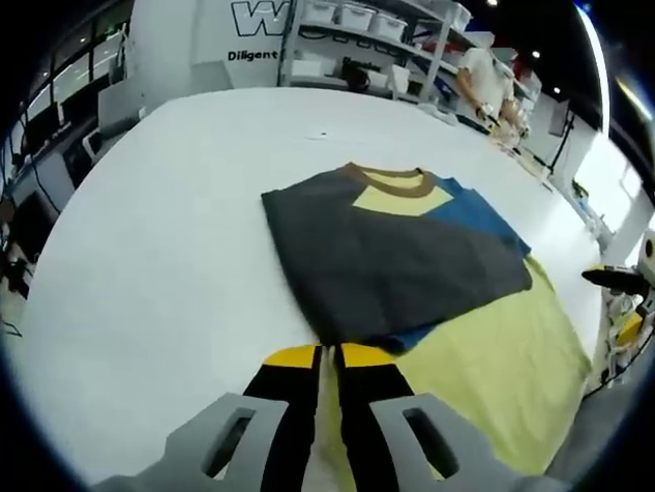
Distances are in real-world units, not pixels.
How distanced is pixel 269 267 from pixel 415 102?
8.456 feet

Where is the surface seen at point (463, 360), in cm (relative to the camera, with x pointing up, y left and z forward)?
(-8.6, -10.1, 12.5)

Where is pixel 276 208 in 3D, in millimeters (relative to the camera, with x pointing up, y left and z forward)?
(34, 47, 196)

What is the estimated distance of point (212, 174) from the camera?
23.2 centimetres

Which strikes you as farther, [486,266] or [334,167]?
[334,167]

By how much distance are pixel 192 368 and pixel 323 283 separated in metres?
0.105

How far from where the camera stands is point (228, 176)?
0.759 feet

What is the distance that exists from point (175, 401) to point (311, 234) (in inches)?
6.39

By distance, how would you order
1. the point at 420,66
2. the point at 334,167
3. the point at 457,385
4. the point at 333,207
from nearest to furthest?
1. the point at 457,385
2. the point at 333,207
3. the point at 334,167
4. the point at 420,66

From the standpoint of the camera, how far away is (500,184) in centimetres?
40.6

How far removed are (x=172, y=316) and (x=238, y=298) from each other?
53 mm

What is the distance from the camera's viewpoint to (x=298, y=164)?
268mm

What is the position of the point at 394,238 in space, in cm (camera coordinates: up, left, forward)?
(0.7, -6.2, 19.5)

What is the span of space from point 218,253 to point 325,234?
0.089m

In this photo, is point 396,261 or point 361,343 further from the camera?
point 396,261

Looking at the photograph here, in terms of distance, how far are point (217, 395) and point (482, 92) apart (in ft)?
5.659

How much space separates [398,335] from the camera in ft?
0.431

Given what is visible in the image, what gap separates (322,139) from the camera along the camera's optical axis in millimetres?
339

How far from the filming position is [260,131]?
0.338 metres

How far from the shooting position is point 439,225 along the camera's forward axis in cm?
22.4

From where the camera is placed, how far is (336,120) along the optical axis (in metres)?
0.431

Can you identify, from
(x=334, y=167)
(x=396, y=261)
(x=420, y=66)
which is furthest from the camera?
(x=420, y=66)

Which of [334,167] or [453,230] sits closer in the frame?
[453,230]
